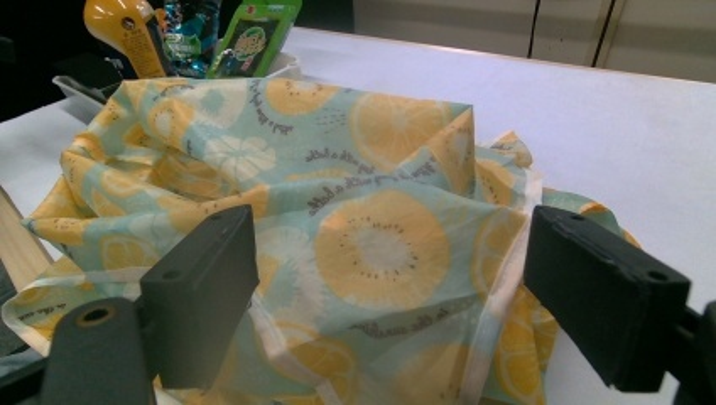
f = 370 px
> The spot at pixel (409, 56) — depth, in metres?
Approx. 0.518 meters
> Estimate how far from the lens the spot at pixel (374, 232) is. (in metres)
Approx. 0.136 meters
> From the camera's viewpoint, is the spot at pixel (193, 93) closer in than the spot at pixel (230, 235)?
No
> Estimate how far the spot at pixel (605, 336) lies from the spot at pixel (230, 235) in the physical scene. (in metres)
Approx. 0.079 meters
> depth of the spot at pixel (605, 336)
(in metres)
Approx. 0.070 meters
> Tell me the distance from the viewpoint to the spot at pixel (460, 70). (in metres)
Approx. 0.464 meters
